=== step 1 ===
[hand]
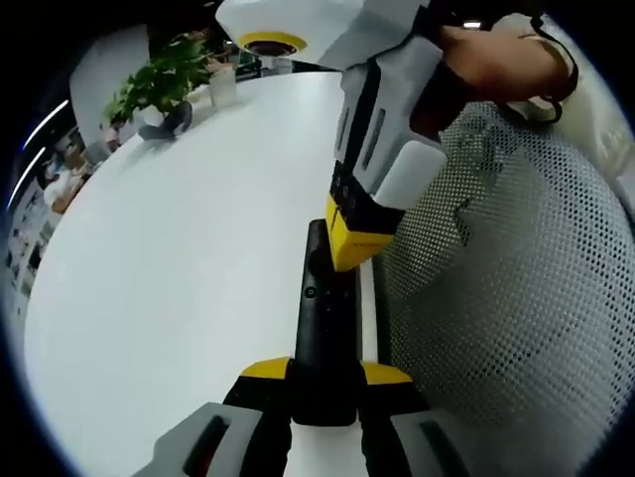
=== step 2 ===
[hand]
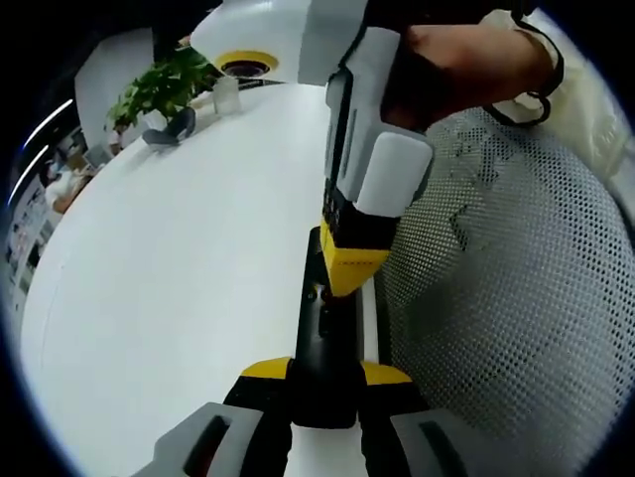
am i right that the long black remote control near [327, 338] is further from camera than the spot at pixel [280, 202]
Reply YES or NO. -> NO
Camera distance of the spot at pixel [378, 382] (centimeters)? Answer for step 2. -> 8.4 centimeters
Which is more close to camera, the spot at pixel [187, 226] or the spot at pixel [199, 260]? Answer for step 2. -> the spot at pixel [199, 260]
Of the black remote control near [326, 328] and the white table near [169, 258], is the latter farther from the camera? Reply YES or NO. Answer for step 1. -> YES
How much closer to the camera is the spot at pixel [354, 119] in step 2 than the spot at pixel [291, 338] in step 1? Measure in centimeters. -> 7.0 centimeters
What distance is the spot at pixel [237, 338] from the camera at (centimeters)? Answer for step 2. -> 13.0 centimeters
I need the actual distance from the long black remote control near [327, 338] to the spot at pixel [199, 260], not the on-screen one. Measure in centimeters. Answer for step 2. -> 13.5 centimeters
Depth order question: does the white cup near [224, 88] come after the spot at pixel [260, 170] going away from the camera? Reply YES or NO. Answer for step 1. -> YES
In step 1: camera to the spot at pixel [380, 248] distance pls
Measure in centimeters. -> 11.0 centimeters
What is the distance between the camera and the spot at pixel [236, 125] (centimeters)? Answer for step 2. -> 40.6 centimeters
